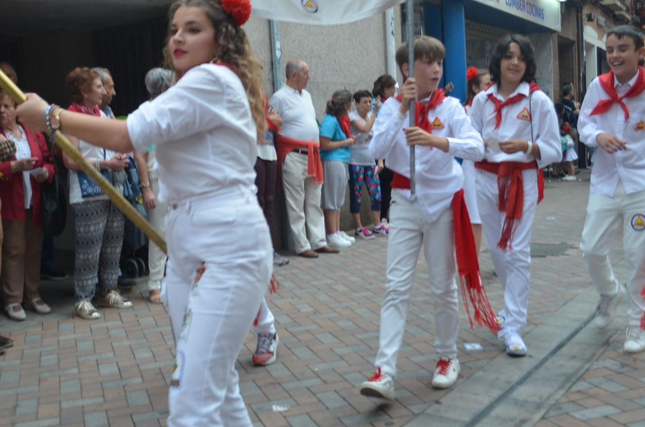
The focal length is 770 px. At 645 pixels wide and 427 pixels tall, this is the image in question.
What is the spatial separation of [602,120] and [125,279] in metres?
4.31

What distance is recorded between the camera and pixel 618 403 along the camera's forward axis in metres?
4.07

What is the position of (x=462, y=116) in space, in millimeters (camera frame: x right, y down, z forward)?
(789, -551, 4412)

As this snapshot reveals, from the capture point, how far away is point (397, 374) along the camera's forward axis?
459cm

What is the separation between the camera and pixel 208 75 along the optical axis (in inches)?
98.8

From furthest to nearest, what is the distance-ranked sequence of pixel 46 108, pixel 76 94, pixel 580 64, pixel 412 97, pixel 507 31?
pixel 580 64
pixel 507 31
pixel 76 94
pixel 412 97
pixel 46 108

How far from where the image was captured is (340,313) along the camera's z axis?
606 cm

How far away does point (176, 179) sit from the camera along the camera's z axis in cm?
261

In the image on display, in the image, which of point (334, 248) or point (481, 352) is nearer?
point (481, 352)

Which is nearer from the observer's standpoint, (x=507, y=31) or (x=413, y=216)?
(x=413, y=216)

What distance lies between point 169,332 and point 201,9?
332cm

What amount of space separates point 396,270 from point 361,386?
680 mm

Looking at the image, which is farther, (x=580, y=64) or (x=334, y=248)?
(x=580, y=64)

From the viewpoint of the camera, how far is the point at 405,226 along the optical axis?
4.32m

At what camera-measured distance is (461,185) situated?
4349mm

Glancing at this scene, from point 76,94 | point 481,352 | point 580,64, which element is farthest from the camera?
point 580,64

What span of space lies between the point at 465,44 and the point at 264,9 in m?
11.3

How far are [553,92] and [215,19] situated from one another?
18982mm

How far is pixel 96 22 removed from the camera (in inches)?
325

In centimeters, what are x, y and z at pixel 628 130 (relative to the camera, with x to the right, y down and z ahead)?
(199, -54, 517)

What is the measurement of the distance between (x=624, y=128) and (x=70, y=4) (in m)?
5.12

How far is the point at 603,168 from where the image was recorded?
5.21m

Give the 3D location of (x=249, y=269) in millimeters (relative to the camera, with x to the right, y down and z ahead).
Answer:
(-249, 192, 2607)
